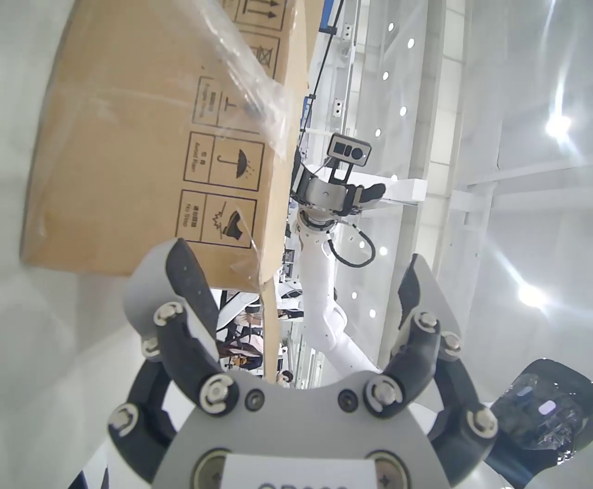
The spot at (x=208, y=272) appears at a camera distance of 6 inches.
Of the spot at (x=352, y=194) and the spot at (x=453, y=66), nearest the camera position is the spot at (x=352, y=194).
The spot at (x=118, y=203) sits 5 inches from the camera.
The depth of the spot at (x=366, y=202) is 11 inches.
